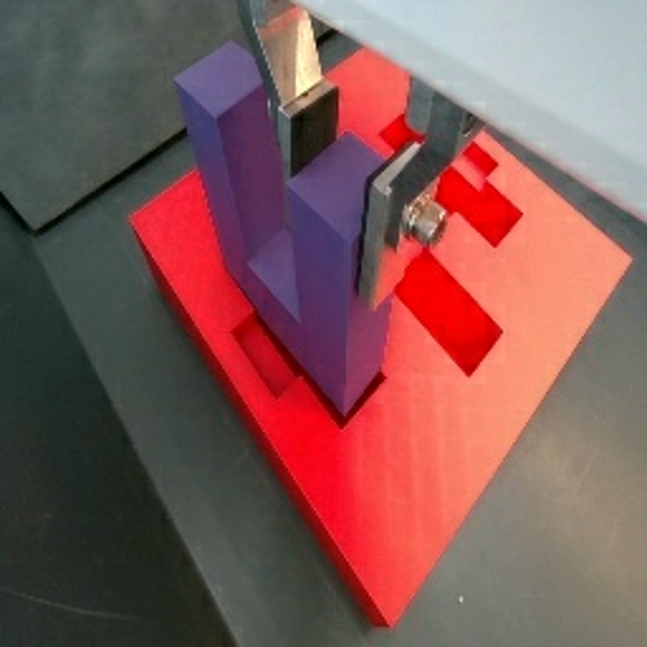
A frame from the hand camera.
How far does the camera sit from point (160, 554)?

20.4cm

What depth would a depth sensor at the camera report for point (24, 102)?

29.2cm

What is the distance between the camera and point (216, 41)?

35.8cm

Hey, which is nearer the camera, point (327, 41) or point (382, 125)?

Point (382, 125)

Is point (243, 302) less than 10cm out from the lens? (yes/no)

No

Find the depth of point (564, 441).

25.7cm

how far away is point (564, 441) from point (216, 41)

37.1cm

